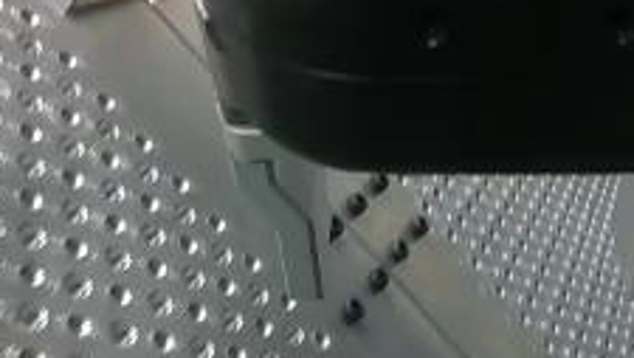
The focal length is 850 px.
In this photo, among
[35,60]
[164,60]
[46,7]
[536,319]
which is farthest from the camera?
[536,319]

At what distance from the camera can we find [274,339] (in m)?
0.312

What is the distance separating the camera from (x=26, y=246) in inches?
10.58

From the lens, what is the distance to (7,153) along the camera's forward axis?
28.6cm

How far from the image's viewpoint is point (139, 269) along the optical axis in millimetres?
291

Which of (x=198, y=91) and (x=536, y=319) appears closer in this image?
(x=198, y=91)

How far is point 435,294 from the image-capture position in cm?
40.2

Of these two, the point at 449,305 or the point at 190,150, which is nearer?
the point at 190,150

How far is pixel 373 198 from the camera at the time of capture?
416 millimetres

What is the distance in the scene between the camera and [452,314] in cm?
40.2

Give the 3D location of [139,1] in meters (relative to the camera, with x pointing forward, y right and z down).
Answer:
(0.387, -0.076, -0.076)

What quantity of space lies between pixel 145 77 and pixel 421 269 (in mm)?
154

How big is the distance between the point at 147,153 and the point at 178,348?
0.270 ft

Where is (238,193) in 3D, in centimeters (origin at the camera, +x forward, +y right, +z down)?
(35.1, -3.2, 0.6)

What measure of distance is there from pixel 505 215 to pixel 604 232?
0.131 meters

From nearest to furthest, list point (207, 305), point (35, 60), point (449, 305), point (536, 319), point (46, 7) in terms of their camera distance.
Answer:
point (207, 305) → point (35, 60) → point (46, 7) → point (449, 305) → point (536, 319)

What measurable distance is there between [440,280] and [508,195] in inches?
5.25

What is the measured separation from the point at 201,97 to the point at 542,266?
0.238 metres

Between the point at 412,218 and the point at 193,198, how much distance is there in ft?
0.445

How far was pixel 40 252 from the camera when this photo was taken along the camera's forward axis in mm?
271

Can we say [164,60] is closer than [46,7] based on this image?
No

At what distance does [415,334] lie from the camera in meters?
0.373

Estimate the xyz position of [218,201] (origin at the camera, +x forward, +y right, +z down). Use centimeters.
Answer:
(34.0, -3.8, 0.9)
